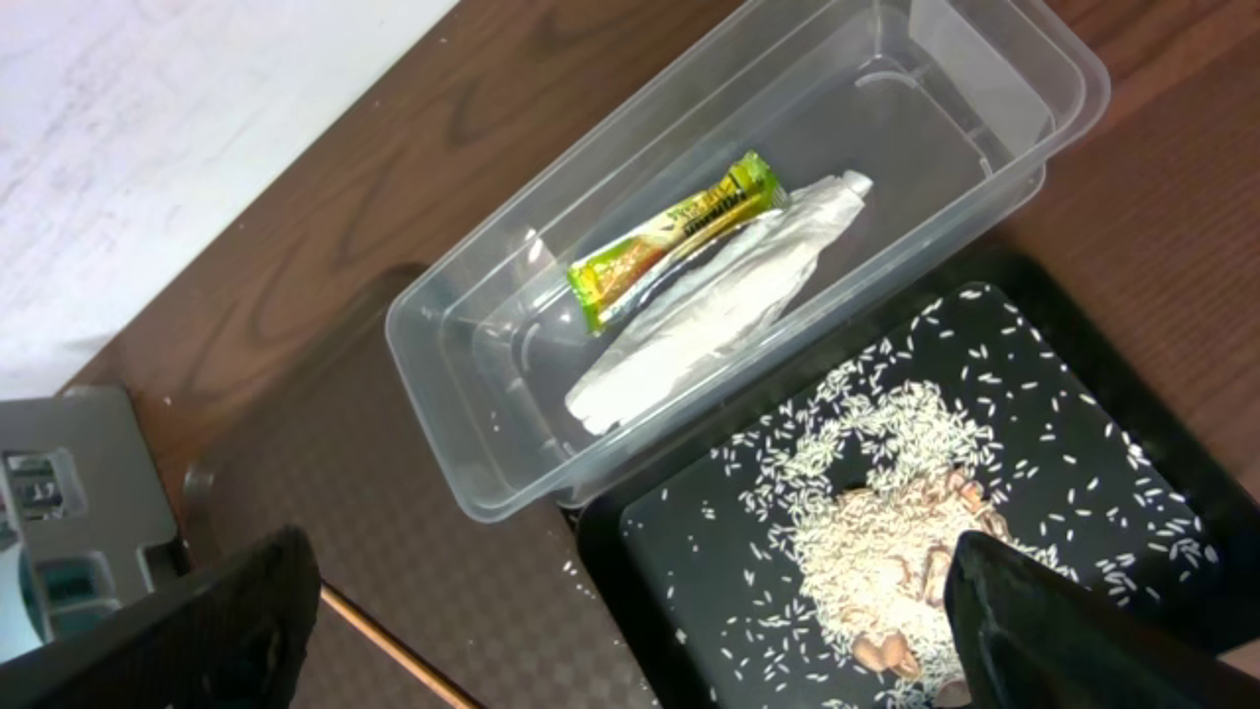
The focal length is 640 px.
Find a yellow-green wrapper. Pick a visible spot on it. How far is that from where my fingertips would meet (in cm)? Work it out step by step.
Where the fingertips would meet: pixel (623, 586), depth ≈ 9.5 cm
Yellow-green wrapper: pixel (719, 207), depth ≈ 35.7 cm
Forward = object depth - fingertip depth = 35.7 - 9.5 = 26.2 cm
Right of the fingertips ≈ 5.3 cm
Down from the fingertips ≈ -11.5 cm
Total distance = √(forward² + right² + down²) = √(26.2² + 5.3² + (-11.5)²) = 29.1 cm
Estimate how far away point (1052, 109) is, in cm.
23.9
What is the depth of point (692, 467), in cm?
36.9
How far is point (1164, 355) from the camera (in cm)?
29.1
